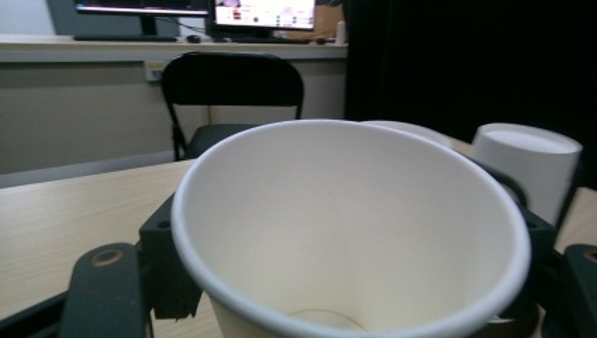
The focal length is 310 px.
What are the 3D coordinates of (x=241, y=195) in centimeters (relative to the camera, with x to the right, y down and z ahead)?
(-1.8, 0.8, 9.3)

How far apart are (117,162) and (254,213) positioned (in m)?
1.56

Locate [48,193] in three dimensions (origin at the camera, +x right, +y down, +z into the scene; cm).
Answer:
(-31.0, 3.0, 37.5)

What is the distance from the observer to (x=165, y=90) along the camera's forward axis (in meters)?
0.94

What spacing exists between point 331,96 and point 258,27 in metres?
0.58

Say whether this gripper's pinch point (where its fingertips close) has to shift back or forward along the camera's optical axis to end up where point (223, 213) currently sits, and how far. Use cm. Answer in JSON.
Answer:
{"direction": "back", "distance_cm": 2.6}

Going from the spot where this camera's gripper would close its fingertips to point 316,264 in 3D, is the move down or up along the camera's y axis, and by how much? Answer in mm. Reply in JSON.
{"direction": "down", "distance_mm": 31}

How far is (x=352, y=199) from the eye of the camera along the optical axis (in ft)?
0.37

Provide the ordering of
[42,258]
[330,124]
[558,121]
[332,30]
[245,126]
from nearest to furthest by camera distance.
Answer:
[330,124], [42,258], [558,121], [245,126], [332,30]

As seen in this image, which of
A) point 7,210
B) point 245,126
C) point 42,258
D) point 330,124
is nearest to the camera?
point 330,124

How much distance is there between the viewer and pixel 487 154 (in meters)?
0.19

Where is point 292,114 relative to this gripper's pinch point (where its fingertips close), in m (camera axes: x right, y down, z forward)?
(-0.050, -0.324, 1.667)

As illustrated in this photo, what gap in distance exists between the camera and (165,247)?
7.0 cm

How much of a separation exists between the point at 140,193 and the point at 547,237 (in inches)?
16.11

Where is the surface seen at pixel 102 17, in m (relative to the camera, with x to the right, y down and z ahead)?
(-1.138, -0.876, 1.749)

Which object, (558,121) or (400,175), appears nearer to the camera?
(400,175)

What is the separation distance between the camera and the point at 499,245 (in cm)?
6.6

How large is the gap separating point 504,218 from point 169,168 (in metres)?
0.45

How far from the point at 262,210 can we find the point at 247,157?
0.063ft

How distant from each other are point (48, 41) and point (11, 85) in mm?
242

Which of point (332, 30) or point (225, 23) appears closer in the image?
point (225, 23)

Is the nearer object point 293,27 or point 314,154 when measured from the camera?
point 314,154

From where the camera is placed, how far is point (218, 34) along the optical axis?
1724 mm

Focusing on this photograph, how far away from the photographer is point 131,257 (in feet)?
0.21

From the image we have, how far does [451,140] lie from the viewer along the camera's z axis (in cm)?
62.7

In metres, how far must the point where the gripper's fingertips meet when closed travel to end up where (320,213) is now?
0.01

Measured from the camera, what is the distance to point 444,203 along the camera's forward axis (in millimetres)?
88
